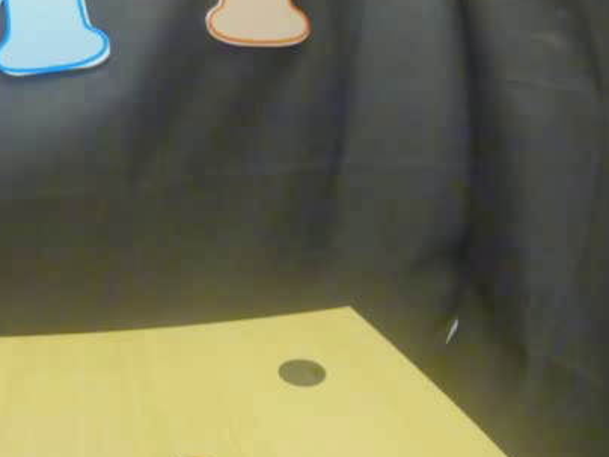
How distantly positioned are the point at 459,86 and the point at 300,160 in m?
0.310

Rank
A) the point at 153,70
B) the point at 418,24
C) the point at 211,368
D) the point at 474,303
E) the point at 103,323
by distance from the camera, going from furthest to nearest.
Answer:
1. the point at 474,303
2. the point at 418,24
3. the point at 103,323
4. the point at 153,70
5. the point at 211,368

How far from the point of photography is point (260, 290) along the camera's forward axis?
0.688 metres

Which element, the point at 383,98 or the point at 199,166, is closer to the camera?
the point at 199,166

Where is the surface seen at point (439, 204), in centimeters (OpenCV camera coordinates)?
(22.2, -4.3, 75.0)

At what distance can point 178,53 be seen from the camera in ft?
1.826

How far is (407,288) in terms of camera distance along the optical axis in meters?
0.771

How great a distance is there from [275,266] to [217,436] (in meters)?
0.335

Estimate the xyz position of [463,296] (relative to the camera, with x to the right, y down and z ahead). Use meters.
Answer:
(0.282, 0.117, 0.783)

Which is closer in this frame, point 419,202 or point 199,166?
point 199,166

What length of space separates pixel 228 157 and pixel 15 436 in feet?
1.478

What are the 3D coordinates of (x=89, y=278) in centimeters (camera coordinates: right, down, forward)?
(-27.9, 7.5, 58.2)

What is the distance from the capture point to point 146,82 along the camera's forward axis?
0.551 m

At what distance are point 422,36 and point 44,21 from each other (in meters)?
0.541

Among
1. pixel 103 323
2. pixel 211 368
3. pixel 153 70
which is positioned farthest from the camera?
pixel 103 323

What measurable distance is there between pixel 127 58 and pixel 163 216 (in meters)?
0.235

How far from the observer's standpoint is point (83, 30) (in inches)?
20.03

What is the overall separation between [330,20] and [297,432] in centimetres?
56.9

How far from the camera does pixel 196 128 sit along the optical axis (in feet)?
1.942

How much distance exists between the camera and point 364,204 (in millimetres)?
712

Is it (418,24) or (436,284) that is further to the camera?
(436,284)

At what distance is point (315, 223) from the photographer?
0.697 m

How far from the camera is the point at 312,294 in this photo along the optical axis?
72.7 centimetres
